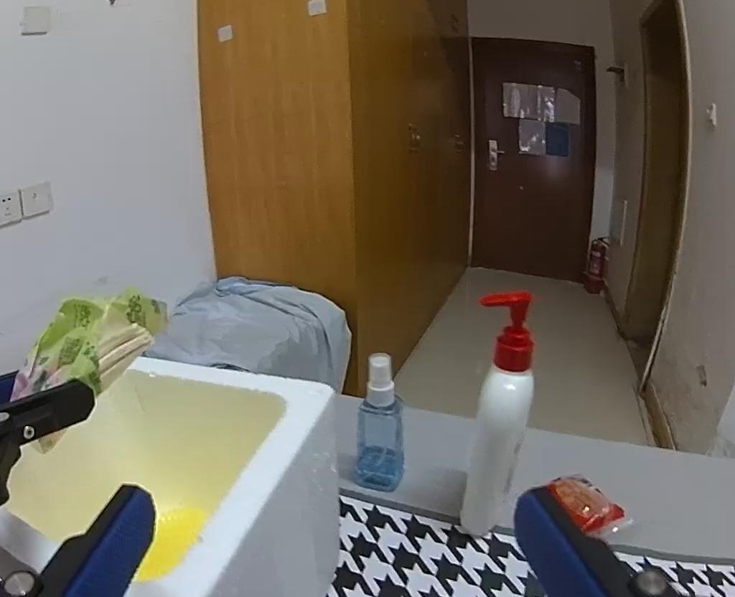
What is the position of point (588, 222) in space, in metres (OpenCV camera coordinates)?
(1.850, -0.685, 3.331)

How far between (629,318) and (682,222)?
1.03m

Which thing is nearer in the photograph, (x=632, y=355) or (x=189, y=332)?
(x=189, y=332)

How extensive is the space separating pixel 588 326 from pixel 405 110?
1823mm

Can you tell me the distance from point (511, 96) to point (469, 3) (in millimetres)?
923

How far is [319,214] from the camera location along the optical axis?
1.42 metres

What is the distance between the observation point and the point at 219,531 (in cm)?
14.4

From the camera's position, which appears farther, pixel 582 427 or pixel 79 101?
pixel 582 427

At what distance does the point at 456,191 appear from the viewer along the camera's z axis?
9.934ft

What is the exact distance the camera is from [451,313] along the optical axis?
9.225 ft

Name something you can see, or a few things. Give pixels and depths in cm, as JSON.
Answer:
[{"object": "red packet", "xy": [584, 504], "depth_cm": 31.4}, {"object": "grey table", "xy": [692, 485], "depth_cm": 34.4}, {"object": "small blue spray bottle", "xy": [379, 441], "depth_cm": 36.6}]

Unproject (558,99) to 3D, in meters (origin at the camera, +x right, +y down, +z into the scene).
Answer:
(1.561, -1.672, 3.108)

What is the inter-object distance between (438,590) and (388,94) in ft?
5.38

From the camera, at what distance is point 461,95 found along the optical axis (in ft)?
9.78

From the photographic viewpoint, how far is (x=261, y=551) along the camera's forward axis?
15.6 centimetres

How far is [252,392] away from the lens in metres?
0.25

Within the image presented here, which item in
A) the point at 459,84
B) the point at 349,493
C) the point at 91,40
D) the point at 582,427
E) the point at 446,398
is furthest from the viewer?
the point at 459,84

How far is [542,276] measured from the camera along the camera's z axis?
362.9 centimetres
